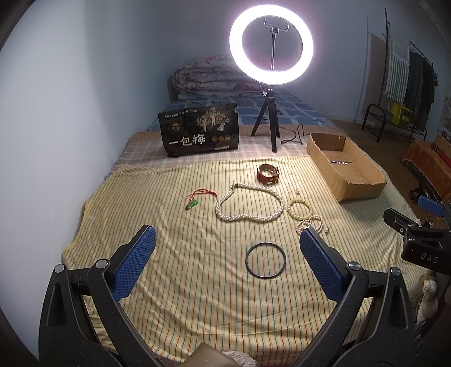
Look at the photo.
Operator: Say which is more distant from the camera: the brown watch at column 263, row 179 or the yellow striped cloth at column 194, row 293.
Robot: The brown watch
Operator: The brown watch at column 263, row 179 — how wide is it in reality?
Robot: 5.9 centimetres
Operator: Using depth, how far is the brown watch at column 263, row 179 from the tripod at column 270, row 101?
Robot: 26.3 centimetres
